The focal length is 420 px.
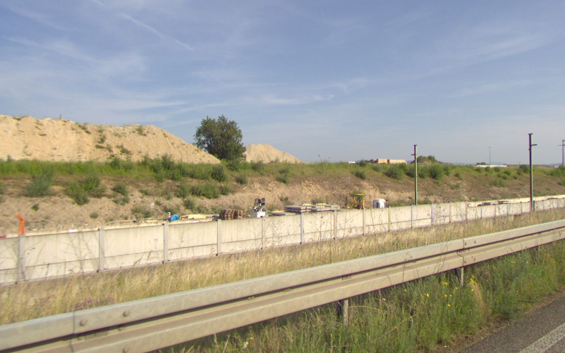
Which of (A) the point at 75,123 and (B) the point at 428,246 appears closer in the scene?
(B) the point at 428,246

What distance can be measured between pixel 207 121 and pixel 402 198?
38.7 meters

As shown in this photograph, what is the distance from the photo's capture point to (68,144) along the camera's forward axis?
58787mm

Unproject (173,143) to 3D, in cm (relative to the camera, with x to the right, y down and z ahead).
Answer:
(-1786, -519, 6943)

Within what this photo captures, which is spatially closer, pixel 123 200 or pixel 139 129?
pixel 123 200

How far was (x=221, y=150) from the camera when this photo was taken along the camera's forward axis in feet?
257

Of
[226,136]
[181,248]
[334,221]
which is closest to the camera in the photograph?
[181,248]

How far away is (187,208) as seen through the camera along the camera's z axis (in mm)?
46525

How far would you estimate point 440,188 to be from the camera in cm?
7495

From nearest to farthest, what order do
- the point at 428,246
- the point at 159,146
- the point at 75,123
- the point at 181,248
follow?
the point at 428,246
the point at 181,248
the point at 75,123
the point at 159,146

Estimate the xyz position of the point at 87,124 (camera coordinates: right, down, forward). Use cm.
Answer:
(-2951, -759, 6465)

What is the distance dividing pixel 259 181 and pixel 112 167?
18534 millimetres

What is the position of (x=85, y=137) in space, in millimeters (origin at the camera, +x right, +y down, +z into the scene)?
(-28285, -5365, 61141)

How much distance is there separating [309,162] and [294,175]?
7450 millimetres

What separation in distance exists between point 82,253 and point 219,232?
564 centimetres

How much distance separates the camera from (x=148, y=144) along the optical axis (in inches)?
2606

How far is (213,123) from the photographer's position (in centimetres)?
8014

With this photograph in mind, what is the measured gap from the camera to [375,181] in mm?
68991

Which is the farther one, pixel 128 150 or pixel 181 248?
pixel 128 150

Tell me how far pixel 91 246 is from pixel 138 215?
27.5 metres

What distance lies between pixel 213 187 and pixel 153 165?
7.67m

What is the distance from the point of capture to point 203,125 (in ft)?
259

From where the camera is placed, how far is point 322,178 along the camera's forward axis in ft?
211
